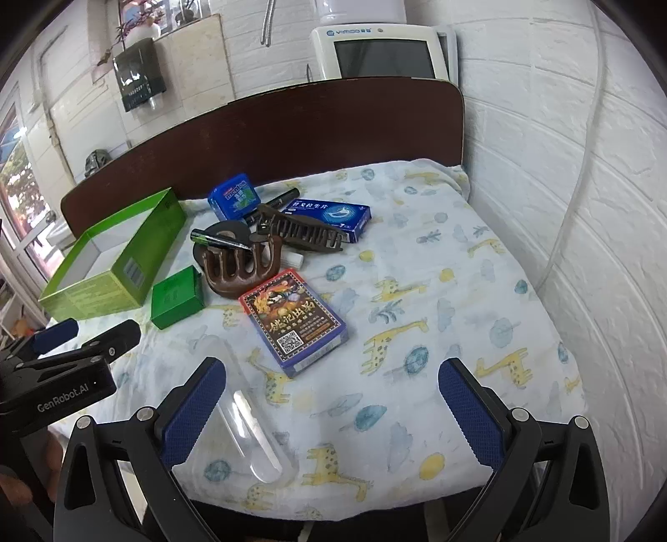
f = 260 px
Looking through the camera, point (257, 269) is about 0.24 meters away.
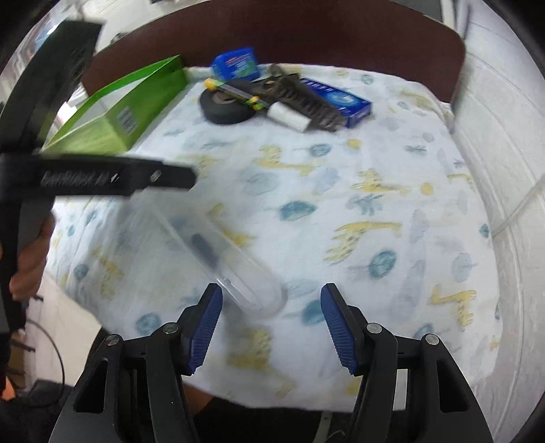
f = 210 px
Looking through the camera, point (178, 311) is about 0.12 meters away.
